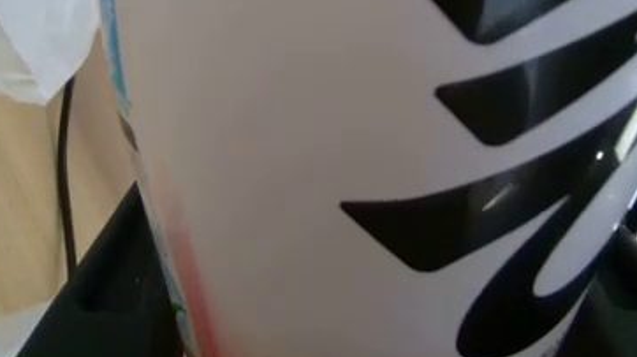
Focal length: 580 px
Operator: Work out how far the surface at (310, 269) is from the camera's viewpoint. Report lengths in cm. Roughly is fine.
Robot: Maybe 6 cm.
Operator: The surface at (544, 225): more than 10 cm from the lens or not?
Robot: No
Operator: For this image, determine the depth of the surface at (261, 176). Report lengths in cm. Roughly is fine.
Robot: 6 cm, roughly.
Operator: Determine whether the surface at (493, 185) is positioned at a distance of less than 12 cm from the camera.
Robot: Yes
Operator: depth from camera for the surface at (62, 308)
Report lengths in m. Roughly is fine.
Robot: 0.08 m, roughly.
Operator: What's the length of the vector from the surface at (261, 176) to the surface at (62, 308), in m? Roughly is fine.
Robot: Around 0.04 m, point to point.
